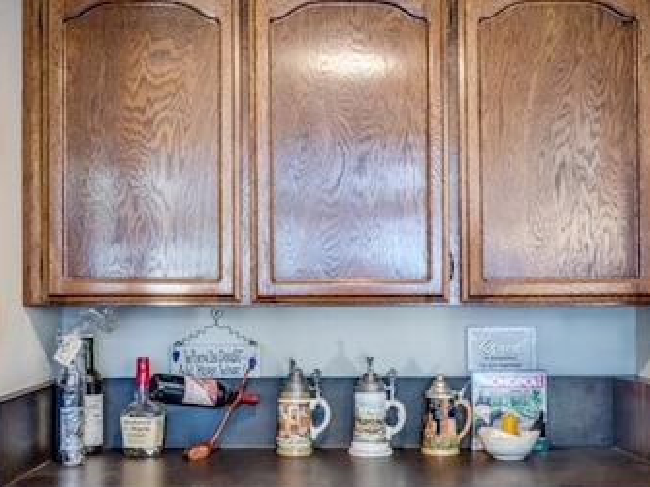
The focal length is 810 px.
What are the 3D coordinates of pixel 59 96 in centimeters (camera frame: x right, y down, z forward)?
(-68, -38, 217)

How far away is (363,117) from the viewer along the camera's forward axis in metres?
2.13

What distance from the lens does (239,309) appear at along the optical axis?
241cm

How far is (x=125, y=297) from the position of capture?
7.06ft

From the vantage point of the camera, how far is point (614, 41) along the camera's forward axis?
6.81ft

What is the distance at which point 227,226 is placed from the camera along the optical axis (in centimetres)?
214

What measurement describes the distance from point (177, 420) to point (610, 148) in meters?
1.44

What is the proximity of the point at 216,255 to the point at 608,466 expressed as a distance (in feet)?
3.81

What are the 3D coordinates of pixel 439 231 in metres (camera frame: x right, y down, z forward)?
(0.30, -0.03, 2.09)

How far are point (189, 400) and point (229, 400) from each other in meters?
0.12

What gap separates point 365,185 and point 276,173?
0.23m

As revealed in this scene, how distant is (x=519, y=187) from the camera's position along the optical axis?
208 cm

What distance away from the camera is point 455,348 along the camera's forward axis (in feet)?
7.76

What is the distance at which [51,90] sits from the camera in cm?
217

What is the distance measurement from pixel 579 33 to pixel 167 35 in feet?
3.52

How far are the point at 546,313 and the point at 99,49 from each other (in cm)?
144

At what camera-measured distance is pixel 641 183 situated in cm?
205

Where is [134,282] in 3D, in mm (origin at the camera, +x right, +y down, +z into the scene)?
(-490, 103, 2149)
